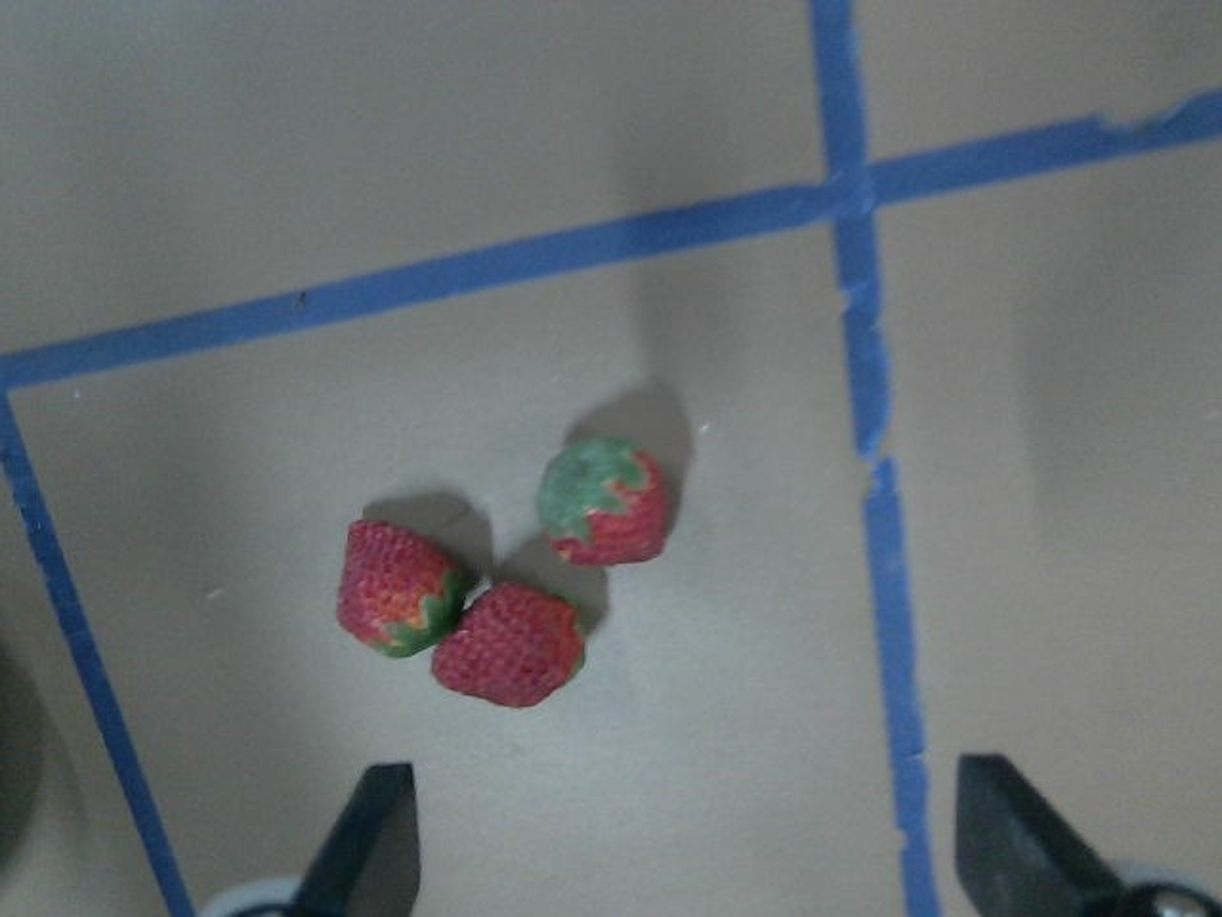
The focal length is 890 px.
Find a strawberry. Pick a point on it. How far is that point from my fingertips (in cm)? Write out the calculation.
Where the fingertips would meet: pixel (681, 781), depth ≈ 16.0 cm
Strawberry: pixel (516, 648), depth ≈ 21.7 cm
Ahead = object depth - fingertip depth = 21.7 - 16.0 = 5.7 cm
Right of the fingertips ≈ -3.6 cm
Down from the fingertips ≈ -1.2 cm
Distance = √(ahead² + right² + down²) = √(5.7² + (-3.6)² + (-1.2)²) = 6.8 cm
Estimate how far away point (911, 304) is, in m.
0.207
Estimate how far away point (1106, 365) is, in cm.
20.4
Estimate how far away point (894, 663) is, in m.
0.232
